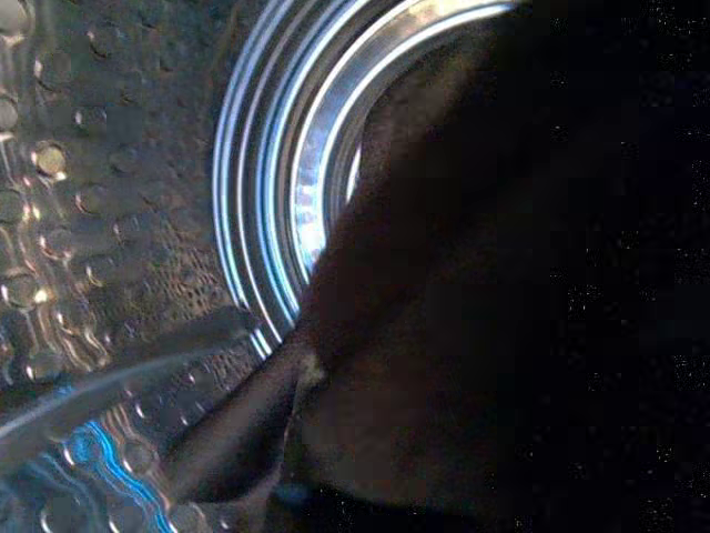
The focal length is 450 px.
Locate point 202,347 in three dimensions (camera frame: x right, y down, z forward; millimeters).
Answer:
(-45, 24, 131)

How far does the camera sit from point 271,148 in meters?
0.447

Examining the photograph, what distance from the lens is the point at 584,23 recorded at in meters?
0.105

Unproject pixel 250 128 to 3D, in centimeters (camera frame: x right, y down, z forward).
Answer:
(-10.4, -13.4, 44.1)

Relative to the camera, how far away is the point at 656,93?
0.085 metres

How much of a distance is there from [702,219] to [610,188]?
0.015 metres

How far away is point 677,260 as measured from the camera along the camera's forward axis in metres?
0.067

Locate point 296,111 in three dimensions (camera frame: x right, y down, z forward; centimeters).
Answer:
(-5.8, -15.0, 44.0)

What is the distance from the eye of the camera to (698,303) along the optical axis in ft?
0.208

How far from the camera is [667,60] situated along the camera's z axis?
8.9 centimetres

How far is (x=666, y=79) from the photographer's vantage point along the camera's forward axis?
0.086 meters

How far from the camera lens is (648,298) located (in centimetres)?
6.7

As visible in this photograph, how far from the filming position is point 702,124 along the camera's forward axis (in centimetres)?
7.7
